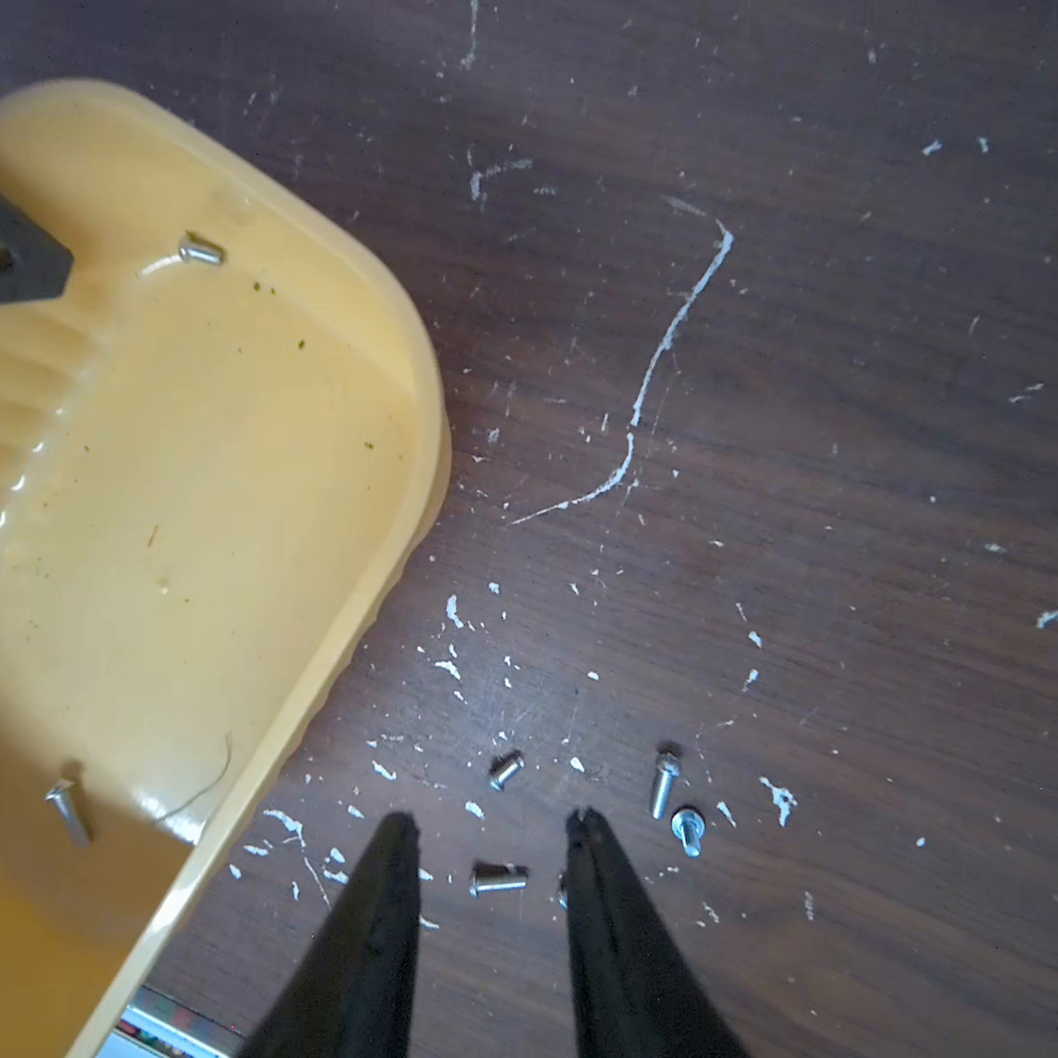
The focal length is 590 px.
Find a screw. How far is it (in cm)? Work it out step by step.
Location: (667, 762)
Edges: (660, 818), (670, 751)
Size in the image = sqrt((670 - 660)**2 + (818 - 751)**2) = 68 px
Actual size ~ 2.6 cm
Distance from the camera = focal length * actual size / size in the image = 590 * 2.6 / 68 = 22.6 cm
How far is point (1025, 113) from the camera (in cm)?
18.3
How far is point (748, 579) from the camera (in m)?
0.214
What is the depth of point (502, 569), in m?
0.230
